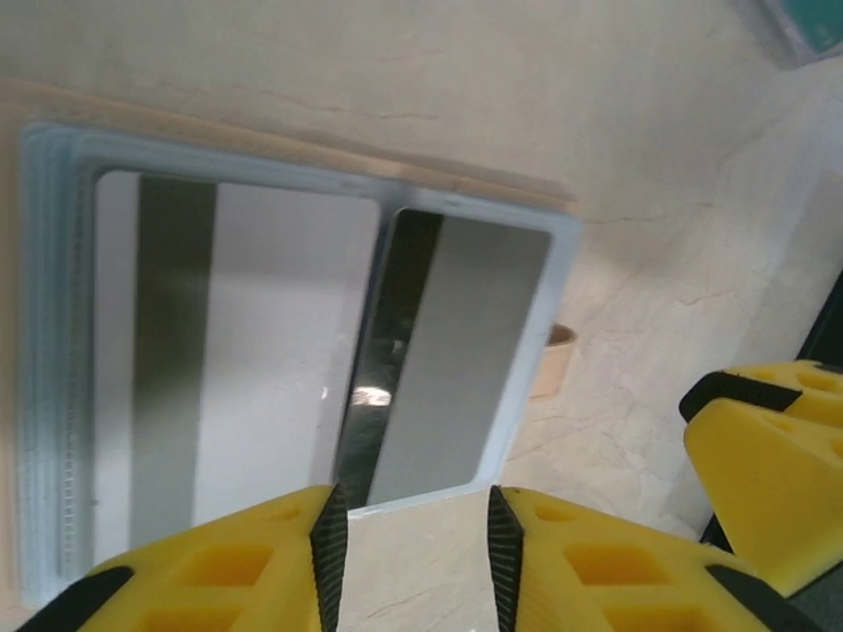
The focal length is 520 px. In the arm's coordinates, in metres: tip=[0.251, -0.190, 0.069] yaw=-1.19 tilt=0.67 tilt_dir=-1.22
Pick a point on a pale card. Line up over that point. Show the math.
Pale card: at (277, 356)
Where the gripper would land: (306, 403)
Gap right in the image: about -0.006 m
Gap up in the image: about 0.015 m
Image right, in the arm's axes = (cos(yaw), sin(yaw)) = (cos(-1.19), sin(-1.19)) = (0.372, -0.928)
Image up, in the arm's axes = (-sin(yaw), cos(yaw)) = (0.928, 0.372)
Move = gap right * image right + gap up * image up = -0.006 * (0.372, -0.928) + 0.015 * (0.928, 0.372) = (0.012, 0.011) m
Target = tip + move = (0.251, -0.190) + (0.012, 0.011) = (0.263, -0.179) m
Length of the move = sqrt(0.012^2 + 0.011^2) = 0.016 m
Already lined up (within 0.02 m)? 0.016 < 0.02, so yes
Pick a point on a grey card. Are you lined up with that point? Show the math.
Grey card: at (468, 356)
Where the gripper would land: (306, 403)
Gap right in the image: about 0.050 m
Gap up in the image: about -0.005 m, after correcting for the viewing angle (in raw pixels, the point is above the landing spot)
Image right, in the arm's axes = (cos(yaw), sin(yaw)) = (cos(-1.19), sin(-1.19)) = (0.372, -0.928)
Image up, in the arm's axes = (-sin(yaw), cos(yaw)) = (0.928, 0.372)
Move = gap right * image right + gap up * image up = 0.050 * (0.372, -0.928) + (-0.005) * (0.928, 0.372) = (0.014, -0.048) m
Target = tip + move = (0.251, -0.190) + (0.014, -0.048) = (0.265, -0.238) m
Length of the move = sqrt(0.014^2 + (-0.048)^2) = 0.050 m
Lined up (within 0.02 m)? 0.050 >= 0.02, so no
